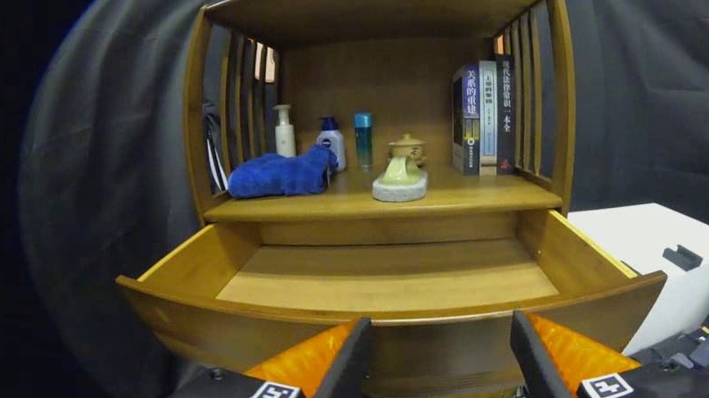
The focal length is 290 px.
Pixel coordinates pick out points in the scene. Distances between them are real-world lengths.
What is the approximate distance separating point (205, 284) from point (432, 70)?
69.8 cm

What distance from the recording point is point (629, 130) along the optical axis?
76.5 centimetres

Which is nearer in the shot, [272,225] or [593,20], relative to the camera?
[272,225]

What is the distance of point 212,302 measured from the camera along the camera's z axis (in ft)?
0.673

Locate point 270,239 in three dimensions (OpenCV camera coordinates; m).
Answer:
(-0.173, 0.089, 0.565)

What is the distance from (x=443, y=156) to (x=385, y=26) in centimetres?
39.9

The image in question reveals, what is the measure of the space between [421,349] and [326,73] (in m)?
0.707

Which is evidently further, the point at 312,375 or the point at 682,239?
the point at 682,239

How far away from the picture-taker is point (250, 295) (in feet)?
1.346

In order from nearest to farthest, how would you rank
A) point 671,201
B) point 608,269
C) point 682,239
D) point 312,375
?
1. point 312,375
2. point 608,269
3. point 682,239
4. point 671,201

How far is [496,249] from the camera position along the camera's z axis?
1.488 ft

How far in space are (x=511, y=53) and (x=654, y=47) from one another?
99.4 cm

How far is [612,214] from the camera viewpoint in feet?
1.780

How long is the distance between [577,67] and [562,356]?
125.0cm

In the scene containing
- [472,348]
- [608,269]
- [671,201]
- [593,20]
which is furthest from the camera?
[593,20]

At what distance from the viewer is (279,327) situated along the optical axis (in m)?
0.188

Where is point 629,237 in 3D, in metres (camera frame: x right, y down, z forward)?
(0.574, 0.097, 0.412)

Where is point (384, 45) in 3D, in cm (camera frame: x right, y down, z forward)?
(4.5, -43.8, 63.5)

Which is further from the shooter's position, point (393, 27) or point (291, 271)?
point (393, 27)

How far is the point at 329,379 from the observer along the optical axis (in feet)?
0.287

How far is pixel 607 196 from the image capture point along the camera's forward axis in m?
0.895

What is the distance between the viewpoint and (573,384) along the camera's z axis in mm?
56

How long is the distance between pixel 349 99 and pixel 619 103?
1.064 metres
